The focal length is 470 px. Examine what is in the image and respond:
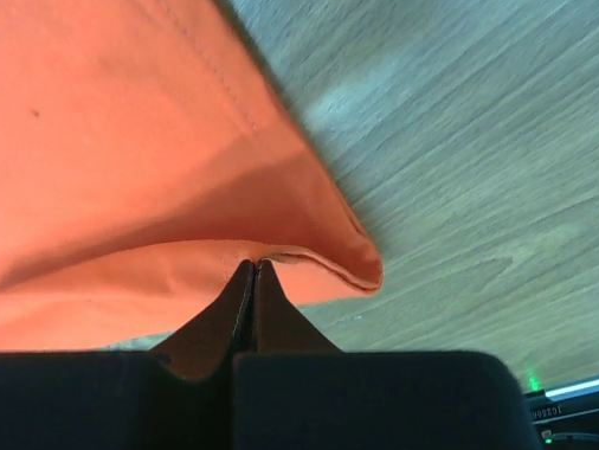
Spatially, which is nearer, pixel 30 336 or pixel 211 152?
pixel 211 152

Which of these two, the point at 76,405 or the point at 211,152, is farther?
the point at 211,152

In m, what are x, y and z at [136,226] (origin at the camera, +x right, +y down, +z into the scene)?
(-0.077, 0.001, 0.217)

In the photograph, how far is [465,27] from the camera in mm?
136

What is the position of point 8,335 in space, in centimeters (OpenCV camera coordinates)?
(-18.3, 7.0, 28.2)

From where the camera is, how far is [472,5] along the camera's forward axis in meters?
0.131

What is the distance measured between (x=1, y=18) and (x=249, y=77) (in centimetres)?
8.6

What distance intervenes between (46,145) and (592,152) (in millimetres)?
207

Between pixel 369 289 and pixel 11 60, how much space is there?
0.169m

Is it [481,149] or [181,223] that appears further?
[181,223]

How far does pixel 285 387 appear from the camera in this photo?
0.106 feet

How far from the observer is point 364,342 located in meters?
0.268

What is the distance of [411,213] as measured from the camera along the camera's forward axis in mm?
192

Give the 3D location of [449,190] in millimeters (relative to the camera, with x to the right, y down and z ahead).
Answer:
(57, -13, 181)

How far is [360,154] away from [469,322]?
0.121 m

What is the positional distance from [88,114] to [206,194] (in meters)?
0.057

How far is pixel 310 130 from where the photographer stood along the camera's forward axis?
0.167 metres

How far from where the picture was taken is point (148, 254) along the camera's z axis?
221 mm

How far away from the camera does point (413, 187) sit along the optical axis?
18.2 centimetres

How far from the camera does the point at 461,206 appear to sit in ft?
0.611

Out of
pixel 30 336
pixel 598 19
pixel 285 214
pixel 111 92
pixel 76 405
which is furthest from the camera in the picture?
pixel 30 336

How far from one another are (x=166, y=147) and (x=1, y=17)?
2.75 inches

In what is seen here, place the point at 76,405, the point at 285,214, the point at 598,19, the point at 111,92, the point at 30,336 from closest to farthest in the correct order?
the point at 76,405 < the point at 598,19 < the point at 111,92 < the point at 285,214 < the point at 30,336
